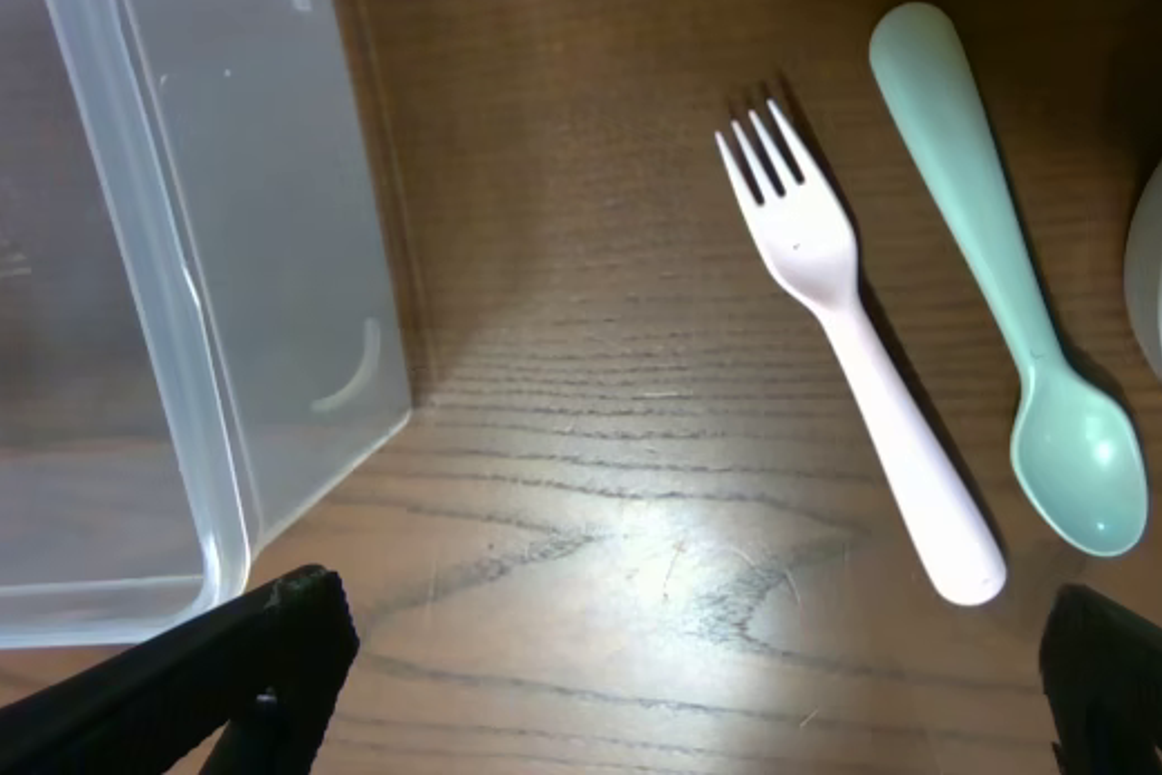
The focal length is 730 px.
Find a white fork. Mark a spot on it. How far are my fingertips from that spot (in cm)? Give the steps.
Where the fingertips would meet: at (684, 636), depth ~ 9.5 cm
White fork: at (798, 226), depth ~ 20.0 cm
Forward = object depth - fingertip depth = 20.0 - 9.5 = 10.5 cm
Right of the fingertips ~ 3.1 cm
Down from the fingertips ~ -7.4 cm
Total distance = sqrt(forward**2 + right**2 + down**2) = sqrt(10.5**2 + 3.1**2 + (-7.4)**2) = 13.2 cm
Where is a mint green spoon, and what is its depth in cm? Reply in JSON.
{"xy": [1078, 461], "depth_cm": 20.3}
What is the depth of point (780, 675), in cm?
24.4
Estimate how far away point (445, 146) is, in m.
0.212
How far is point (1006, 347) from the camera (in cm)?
20.6
